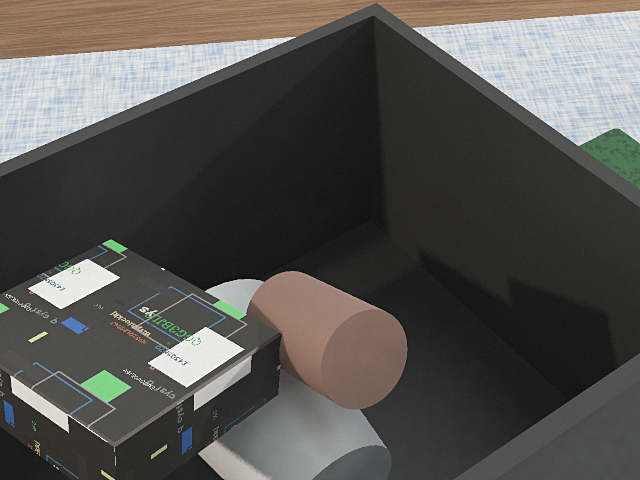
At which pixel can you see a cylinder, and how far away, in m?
(332, 339), 0.330 m

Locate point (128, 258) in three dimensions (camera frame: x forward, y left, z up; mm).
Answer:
(379, 68, -7)

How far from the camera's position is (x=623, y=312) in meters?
0.387

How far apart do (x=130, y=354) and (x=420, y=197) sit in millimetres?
182

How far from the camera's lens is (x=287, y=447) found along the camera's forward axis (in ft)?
1.191

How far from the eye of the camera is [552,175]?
0.387 m

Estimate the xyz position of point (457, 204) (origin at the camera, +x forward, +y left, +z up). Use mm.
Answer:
(449, -58, 15)

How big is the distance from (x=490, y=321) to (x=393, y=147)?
0.088 m

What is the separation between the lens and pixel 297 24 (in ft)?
5.805

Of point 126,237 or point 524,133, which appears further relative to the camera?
point 126,237

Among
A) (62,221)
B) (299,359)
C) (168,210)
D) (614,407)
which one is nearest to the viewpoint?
(614,407)

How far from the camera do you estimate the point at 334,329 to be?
330 mm

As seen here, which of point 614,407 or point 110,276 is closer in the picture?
point 614,407

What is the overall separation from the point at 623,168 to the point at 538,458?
0.238 meters

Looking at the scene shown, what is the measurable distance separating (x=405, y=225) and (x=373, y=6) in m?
0.105

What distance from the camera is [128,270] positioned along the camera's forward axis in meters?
0.373

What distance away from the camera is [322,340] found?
332 millimetres

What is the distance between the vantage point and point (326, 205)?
49.4 cm
